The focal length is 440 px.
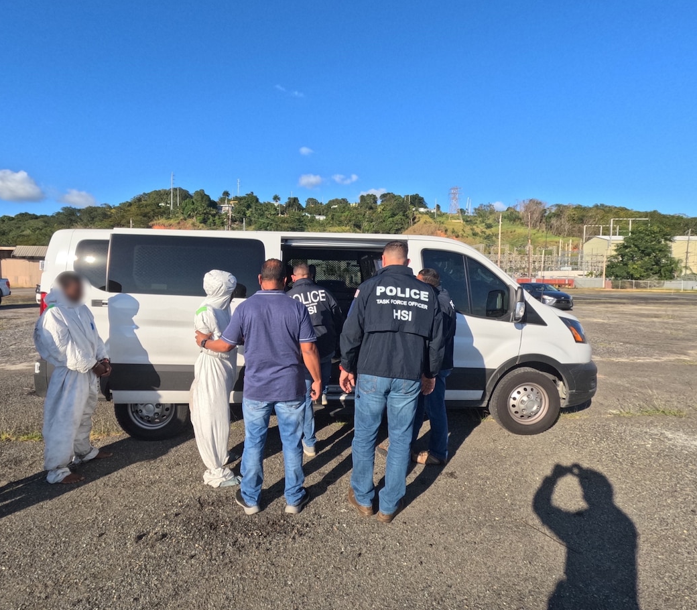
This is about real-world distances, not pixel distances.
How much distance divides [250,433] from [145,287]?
1.98 m

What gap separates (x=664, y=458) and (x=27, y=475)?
582cm

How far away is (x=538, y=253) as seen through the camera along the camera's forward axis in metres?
80.4

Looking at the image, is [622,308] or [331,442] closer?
[331,442]

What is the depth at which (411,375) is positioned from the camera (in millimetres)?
2991

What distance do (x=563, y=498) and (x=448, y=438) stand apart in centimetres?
107

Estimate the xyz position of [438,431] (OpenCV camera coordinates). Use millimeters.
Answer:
(827, 1169, 4101)

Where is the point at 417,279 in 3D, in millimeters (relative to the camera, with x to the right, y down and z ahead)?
(481, -174, 3102)

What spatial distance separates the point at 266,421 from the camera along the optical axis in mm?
3158

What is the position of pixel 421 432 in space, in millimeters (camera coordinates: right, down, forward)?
(806, 1421, 4952)

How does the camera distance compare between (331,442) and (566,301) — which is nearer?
(331,442)

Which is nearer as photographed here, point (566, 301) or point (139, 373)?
point (139, 373)

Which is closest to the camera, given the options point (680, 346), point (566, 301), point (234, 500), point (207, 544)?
point (207, 544)

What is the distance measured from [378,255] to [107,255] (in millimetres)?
2912

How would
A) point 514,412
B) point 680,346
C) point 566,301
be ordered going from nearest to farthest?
point 514,412 → point 680,346 → point 566,301

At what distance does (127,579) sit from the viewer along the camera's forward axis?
252 cm

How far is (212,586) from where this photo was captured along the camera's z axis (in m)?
2.49

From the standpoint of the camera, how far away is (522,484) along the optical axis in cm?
377

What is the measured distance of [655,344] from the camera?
11.4 meters

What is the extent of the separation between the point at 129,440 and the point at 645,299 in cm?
3264

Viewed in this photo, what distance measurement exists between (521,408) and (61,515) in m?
4.32

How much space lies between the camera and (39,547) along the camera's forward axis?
108 inches

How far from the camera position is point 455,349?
4565mm
